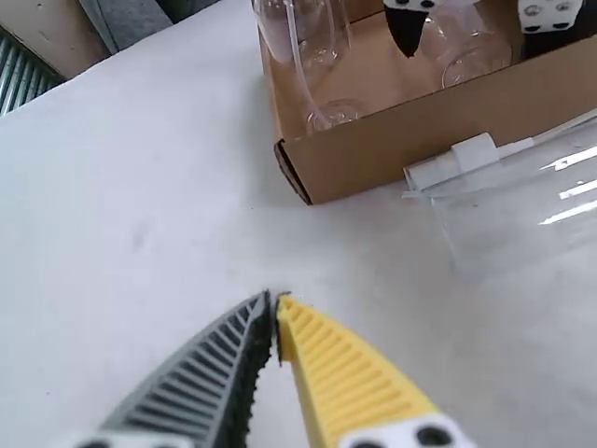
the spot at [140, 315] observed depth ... 11in
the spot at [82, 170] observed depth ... 15in
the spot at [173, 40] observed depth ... 18in
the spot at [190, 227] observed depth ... 12in
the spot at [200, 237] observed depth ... 12in
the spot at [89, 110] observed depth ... 17in
